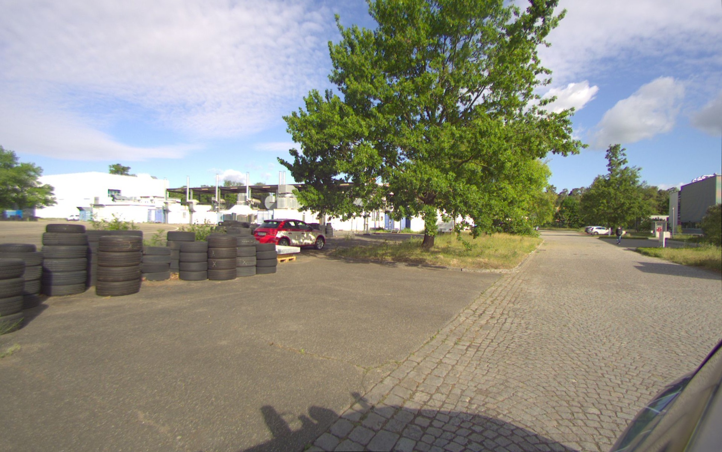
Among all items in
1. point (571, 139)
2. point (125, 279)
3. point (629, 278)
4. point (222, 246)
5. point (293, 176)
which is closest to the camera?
point (125, 279)

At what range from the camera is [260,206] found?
69652 millimetres

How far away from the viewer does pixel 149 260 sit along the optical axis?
852 centimetres

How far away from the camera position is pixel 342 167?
11610 mm

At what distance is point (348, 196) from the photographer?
1412cm

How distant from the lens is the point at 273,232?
16192 millimetres

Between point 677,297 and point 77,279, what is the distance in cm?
1185

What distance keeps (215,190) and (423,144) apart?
6369 centimetres

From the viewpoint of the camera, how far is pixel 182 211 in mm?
74724

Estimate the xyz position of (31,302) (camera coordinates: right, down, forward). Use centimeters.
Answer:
(-485, 116, 557)

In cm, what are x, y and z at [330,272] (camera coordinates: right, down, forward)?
(-70, 135, 1028)

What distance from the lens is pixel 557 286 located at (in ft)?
29.8

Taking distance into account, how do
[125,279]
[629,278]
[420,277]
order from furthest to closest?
[629,278] > [420,277] > [125,279]

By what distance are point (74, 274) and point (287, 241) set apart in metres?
10.2

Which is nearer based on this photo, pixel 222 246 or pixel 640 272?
pixel 222 246

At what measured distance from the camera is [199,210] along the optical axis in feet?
237

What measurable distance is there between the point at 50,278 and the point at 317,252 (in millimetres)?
10939

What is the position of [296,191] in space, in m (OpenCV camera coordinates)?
(-2.14, -1.05, 13.45)

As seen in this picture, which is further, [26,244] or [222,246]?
[222,246]

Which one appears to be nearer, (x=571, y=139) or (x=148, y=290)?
(x=148, y=290)

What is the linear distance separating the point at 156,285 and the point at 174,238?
171 centimetres

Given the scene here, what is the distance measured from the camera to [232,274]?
9.07m

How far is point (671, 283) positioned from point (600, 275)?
1677mm
